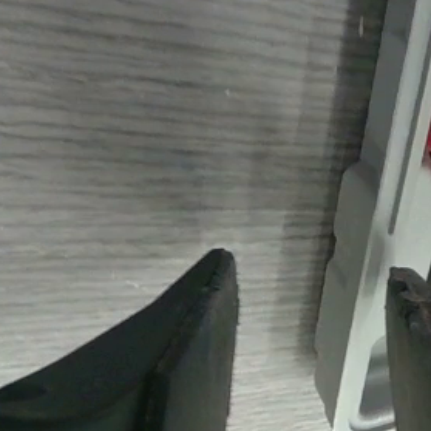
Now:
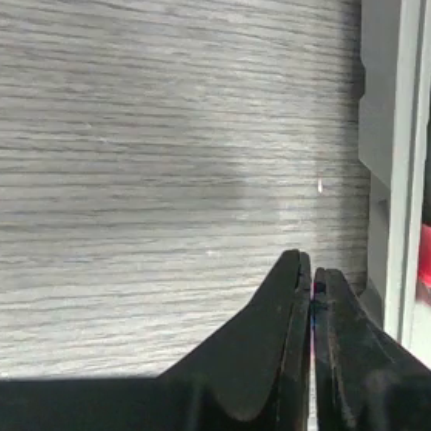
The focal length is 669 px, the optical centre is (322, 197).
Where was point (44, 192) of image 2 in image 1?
out of view
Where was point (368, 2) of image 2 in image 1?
out of view
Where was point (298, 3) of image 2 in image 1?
out of view
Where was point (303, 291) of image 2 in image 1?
on the gripper
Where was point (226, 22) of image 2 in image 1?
out of view
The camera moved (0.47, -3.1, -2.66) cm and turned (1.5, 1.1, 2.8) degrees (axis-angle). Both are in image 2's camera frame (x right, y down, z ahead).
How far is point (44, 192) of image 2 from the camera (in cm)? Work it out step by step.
Match in image 1: out of view, so can't triangulate
Estimated depth ~ 14.1 cm
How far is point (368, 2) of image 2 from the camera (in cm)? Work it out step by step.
Match in image 1: out of view, so can't triangulate
Estimated depth ~ 14.7 cm
